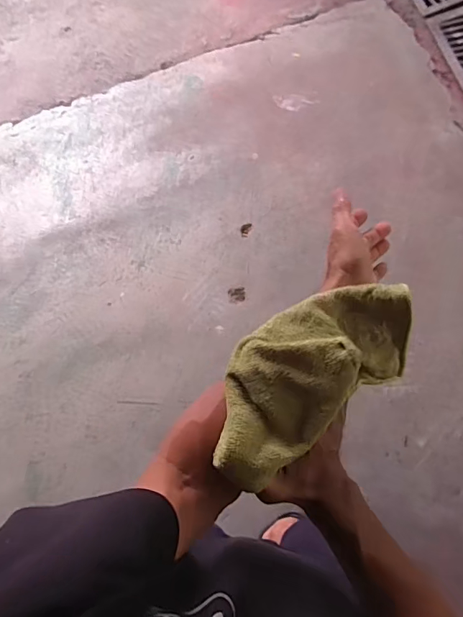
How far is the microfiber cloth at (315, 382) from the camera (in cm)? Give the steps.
Edges: (212, 462), (411, 297)
True size ≈ 22.9 cm
Size in pixels = √((411 - 212)² + (462 - 297)²) = 259 px
Focal length ≈ 430 px
Depth = focal length · true size / size in pixels = 430 · 22.9 / 259 = 38.0 cm
